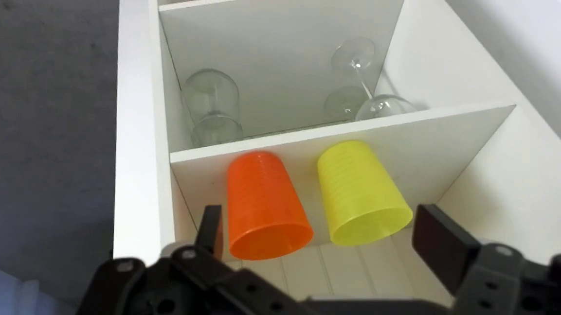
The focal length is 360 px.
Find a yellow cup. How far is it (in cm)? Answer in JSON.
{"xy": [361, 189], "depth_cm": 32.6}
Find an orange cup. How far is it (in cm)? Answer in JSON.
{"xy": [262, 204], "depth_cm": 30.9}
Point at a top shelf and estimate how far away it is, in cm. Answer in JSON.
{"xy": [439, 150], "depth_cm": 40.9}
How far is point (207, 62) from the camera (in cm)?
55.0
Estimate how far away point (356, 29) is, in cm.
54.7
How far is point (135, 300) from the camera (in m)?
0.098
